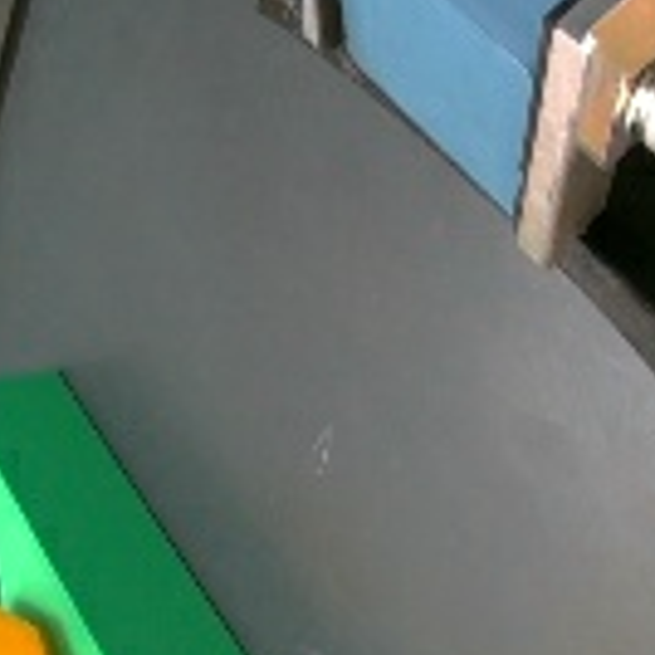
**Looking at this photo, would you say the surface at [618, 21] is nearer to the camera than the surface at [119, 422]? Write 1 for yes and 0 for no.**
1

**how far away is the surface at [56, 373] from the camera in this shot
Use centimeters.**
36.4 cm

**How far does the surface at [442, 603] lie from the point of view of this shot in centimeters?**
24.5 cm

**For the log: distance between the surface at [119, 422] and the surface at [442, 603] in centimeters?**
16.3 cm

